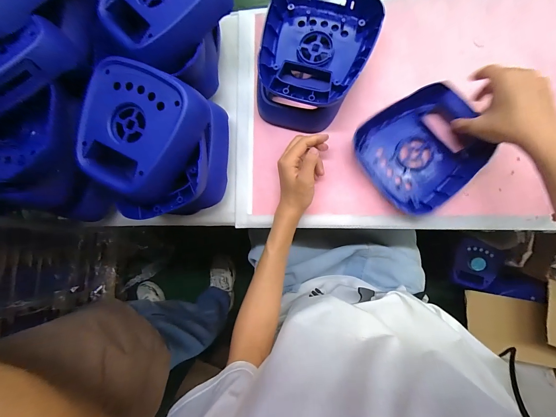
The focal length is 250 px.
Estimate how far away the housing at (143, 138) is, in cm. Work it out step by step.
Opposite edges: (164, 72), (106, 187)
True span ≈ 17.8 cm
Span in the image = √((164 - 106)² + (187 - 72)²) = 129 px
Distance = focal length · true span / span in the image = 250 · 17.8 / 129 = 34.5 cm
